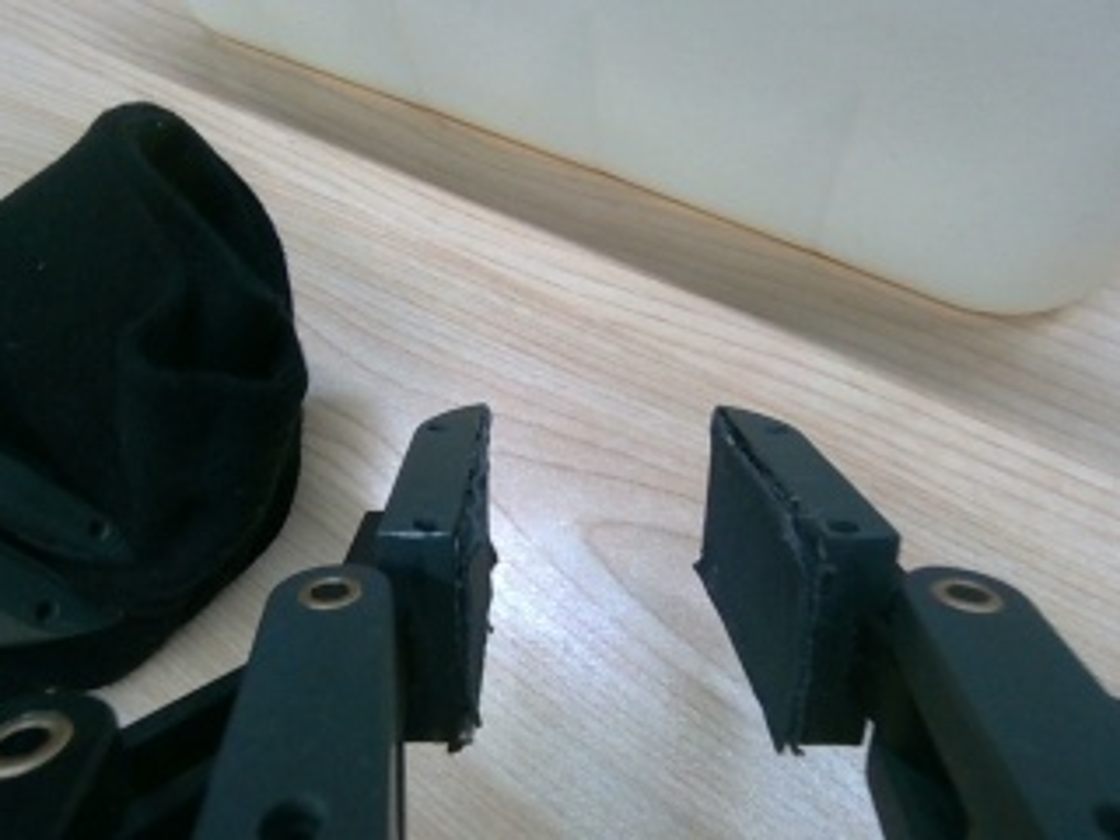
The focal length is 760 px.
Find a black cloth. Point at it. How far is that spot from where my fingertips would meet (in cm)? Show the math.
Where the fingertips would meet: pixel (593, 477), depth ≈ 11.2 cm
Black cloth: pixel (96, 323), depth ≈ 11.6 cm
Ahead = object depth − fingertip depth = 11.6 − 11.2 = 0.4 cm
Right of the fingertips ≈ -7.6 cm
Down from the fingertips ≈ -2.3 cm
Straight-line distance = √(ahead² + right² + down²) = √(0.4² + (-7.6)² + (-2.3)²) = 8.0 cm
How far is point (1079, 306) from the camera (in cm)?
16.4
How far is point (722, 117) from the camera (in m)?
0.153
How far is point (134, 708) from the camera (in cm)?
13.6
